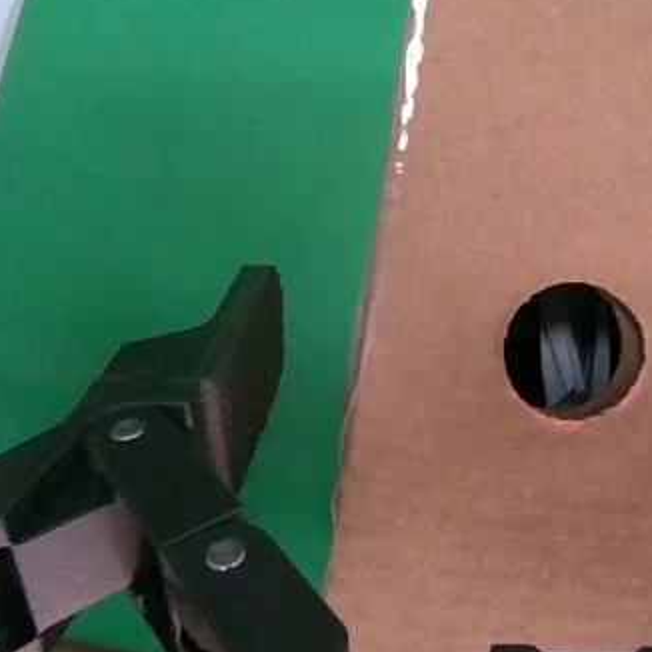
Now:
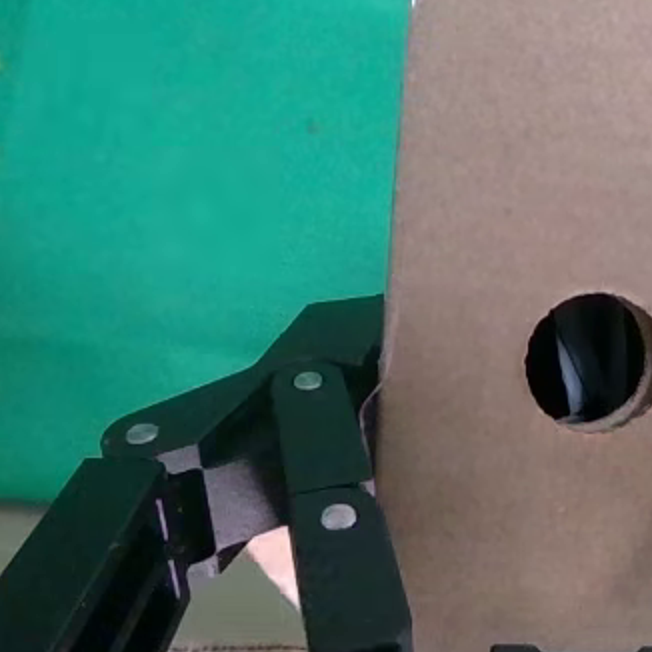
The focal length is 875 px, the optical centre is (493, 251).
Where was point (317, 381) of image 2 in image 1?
on the gripper
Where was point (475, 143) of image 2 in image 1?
moved
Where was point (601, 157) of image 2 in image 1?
moved
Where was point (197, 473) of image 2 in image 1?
on the gripper
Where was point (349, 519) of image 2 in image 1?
on the gripper
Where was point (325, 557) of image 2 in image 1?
on the gripper
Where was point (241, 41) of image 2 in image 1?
out of view
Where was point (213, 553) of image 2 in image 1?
on the gripper
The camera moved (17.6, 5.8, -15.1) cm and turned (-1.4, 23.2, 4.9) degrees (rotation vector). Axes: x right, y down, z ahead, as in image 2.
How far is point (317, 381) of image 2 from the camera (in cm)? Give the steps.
Same point in image 1: it moves with the camera, so can't triangulate
Depth by eye ≈ 11.7 cm
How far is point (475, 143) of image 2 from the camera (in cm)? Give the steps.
Same point in image 1: it moved, so can't triangulate
Depth by eye ≈ 11.8 cm
